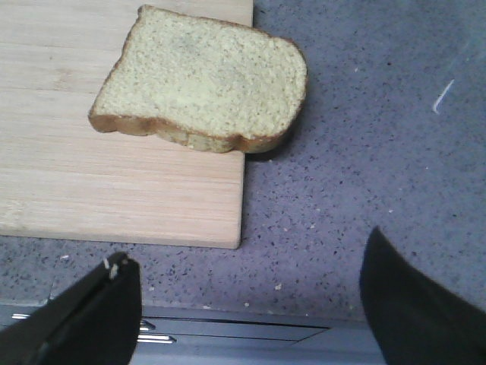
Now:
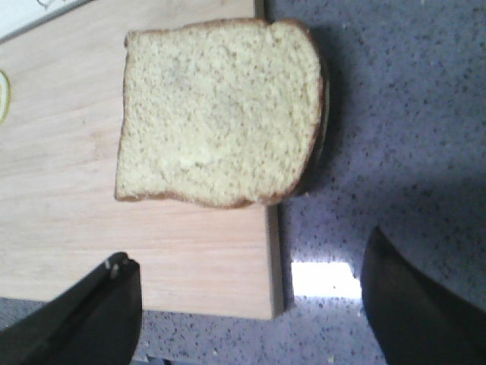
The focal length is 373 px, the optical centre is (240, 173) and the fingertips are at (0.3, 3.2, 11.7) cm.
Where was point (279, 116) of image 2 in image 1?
[274, 89]
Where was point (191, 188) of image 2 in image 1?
[186, 119]
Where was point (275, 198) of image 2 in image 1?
[265, 138]
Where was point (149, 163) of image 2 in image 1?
[142, 94]
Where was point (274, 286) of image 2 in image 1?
[240, 216]
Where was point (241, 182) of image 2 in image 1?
[236, 123]
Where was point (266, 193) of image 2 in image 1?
[258, 134]
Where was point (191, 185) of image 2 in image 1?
[187, 117]
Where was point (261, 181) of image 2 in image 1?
[255, 125]
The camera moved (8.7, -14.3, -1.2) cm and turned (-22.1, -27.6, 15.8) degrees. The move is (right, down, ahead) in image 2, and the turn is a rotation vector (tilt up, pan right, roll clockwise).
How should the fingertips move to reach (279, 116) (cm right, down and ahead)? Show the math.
Same point in image 1: (274, 89)
Lens distortion: small
With the camera's turn undone = (274, 89) rotated by (22.1, 27.6, -15.8) degrees = (449, -164)
Parallax in y = -164 − 116 = -280 px
Pixels from centre = -164 − 173 = -337 px
Depth = (focal length × move down − pixels from centre × move ahead) / parallax = (373 × (-14.3) − (-337) × (-1.2)) / (-280) = (-5333.9 − 404.4) / (-280) = -5738.3 / (-280) = 20.5 cm
Right of the camera = (x − centre x) × depth / focal length = (279 − 240) × 20.5 / 373 = 2.1 cm
Down from the camera = (y − centre y) × depth / focal length = (116 − 173) × 20.5 / 373 = -3.1 cm
Offset = (right, down, depth) − fingertips = (2.1, -3.1, 20.5) − (0.3, 3.2, 11.7) = (1.8, -6.3, 8.8) cm
Is that point where the fingertips would close? no
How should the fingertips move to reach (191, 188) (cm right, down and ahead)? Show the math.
Same point in image 1: (186, 119)
Lens distortion: small
With the camera's turn undone = (186, 119) rotated by (22.1, 27.6, -15.8) degrees = (338, -59)
Parallax in y = -59 − 188 = -247 px
Pixels from centre = -59 − 173 = -232 px
Depth = (focal length × move down − pixels from centre × move ahead) / parallax = (373 × (-14.3) − (-232) × (-1.2)) / (-247) = (-5333.9 − 278.4) / (-247) = -5612.3 / (-247) = 22.7 cm
Right of the camera = (x − centre x) × depth / focal length = (191 − 240) × 22.7 / 373 = -3.0 cm
Down from the camera = (y − centre y) × depth / focal length = (188 − 173) × 22.7 / 373 = 0.9 cm
Offset = (right, down, depth) − fingertips = (-3.0, 0.9, 22.7) − (0.3, 3.2, 11.7) = (-3.3, -2.3, 11.0) cm
Is that point where the fingertips would close? no
